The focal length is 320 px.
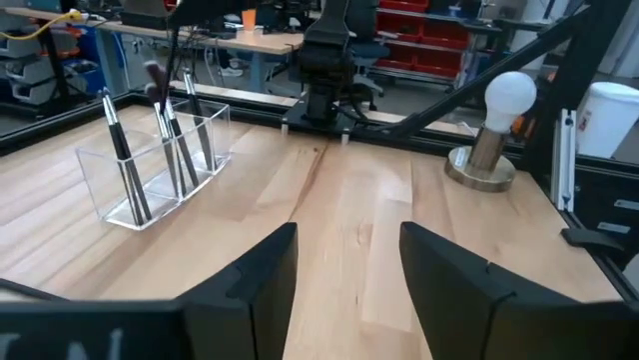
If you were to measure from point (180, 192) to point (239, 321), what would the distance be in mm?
341

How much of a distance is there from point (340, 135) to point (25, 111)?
278.0 centimetres

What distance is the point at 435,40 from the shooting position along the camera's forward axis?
11.620 ft

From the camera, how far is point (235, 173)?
0.43 metres

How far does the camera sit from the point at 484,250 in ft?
1.13

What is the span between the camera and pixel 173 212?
34.8 cm

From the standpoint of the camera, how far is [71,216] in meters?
0.33

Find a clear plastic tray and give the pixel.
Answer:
[161,165]

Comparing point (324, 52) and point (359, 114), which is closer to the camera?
point (324, 52)

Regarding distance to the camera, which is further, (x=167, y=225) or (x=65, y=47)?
(x=65, y=47)

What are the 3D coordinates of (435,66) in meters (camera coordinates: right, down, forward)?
(1.297, -1.328, 3.675)

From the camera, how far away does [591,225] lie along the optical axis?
52.4 cm

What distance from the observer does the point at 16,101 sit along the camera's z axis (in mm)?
2258

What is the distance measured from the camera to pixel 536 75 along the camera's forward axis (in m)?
0.46

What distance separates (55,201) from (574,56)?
666mm

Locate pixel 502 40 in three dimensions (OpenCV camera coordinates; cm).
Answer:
(170.5, -134.4, 302.7)

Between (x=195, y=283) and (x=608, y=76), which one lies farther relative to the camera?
(x=608, y=76)

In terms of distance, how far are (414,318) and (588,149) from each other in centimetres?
316.6
